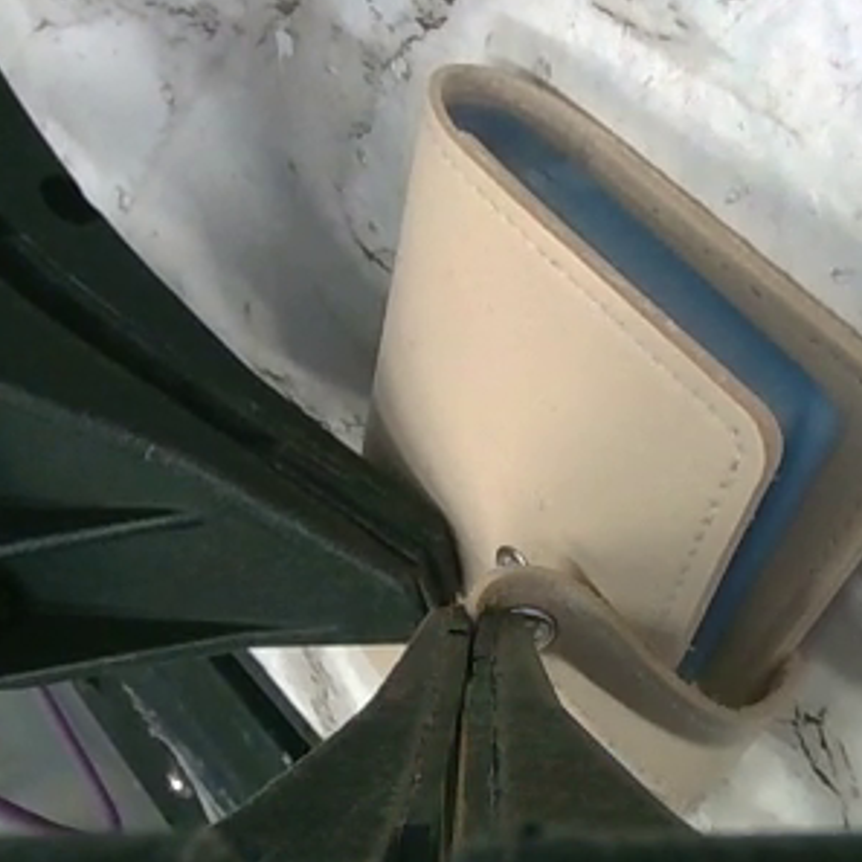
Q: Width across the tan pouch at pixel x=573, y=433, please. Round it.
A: 7 centimetres
